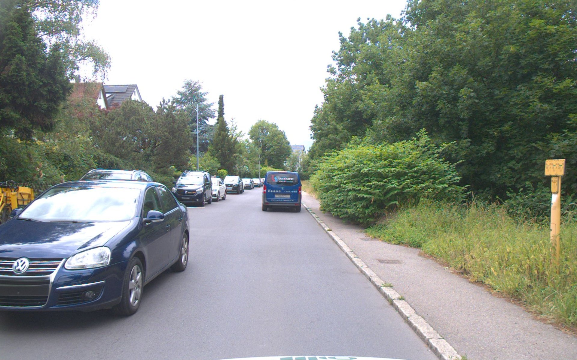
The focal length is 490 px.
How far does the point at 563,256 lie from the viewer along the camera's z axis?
6289 millimetres

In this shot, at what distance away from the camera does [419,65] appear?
724 inches

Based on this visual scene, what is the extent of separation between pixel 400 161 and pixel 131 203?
26.5ft

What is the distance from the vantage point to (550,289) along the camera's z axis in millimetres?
5780

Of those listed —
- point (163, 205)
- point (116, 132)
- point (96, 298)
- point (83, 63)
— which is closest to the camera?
point (96, 298)

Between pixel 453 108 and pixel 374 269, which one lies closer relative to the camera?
pixel 374 269

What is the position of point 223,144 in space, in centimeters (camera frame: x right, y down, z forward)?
(-990, -445, 6861)

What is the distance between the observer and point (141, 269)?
5633mm

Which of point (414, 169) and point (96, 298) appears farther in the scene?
point (414, 169)

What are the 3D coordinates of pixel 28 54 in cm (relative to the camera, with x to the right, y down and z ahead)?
(-677, -300, 1240)

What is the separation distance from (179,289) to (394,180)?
27.5 ft

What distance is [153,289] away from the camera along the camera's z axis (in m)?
6.04

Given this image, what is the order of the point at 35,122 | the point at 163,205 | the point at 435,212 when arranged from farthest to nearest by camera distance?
the point at 35,122 → the point at 435,212 → the point at 163,205

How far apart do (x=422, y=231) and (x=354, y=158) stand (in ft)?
13.9

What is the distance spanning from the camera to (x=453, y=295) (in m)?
6.16

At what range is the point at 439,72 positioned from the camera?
16.9 m

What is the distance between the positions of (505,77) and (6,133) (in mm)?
15291

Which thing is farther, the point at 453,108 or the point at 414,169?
the point at 453,108

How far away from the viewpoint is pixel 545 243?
261 inches

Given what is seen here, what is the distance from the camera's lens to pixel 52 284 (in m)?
5.05

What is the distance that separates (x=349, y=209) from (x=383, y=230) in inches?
73.7

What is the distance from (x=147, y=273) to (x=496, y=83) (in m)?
16.2

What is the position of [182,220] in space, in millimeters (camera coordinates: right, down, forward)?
(-1738, 648, 7592)
